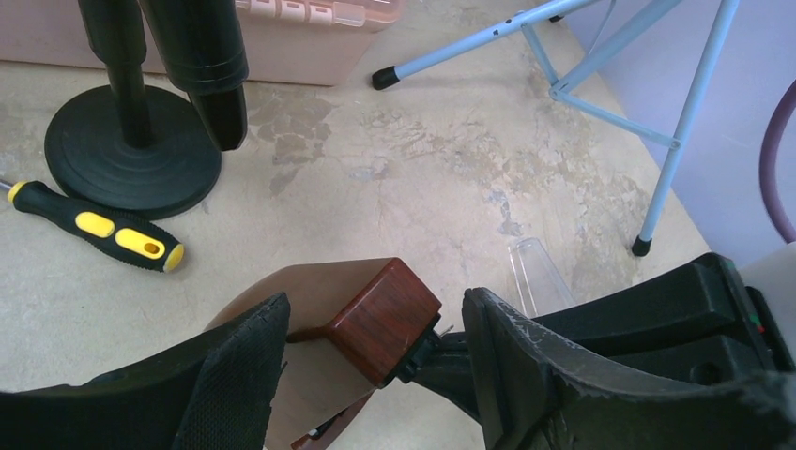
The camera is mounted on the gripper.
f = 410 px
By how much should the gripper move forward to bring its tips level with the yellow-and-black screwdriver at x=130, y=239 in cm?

8.4 centimeters

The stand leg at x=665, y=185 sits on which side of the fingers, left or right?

right

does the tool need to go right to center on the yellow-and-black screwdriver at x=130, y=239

no

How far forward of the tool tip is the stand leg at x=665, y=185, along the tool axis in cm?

26.3 centimeters

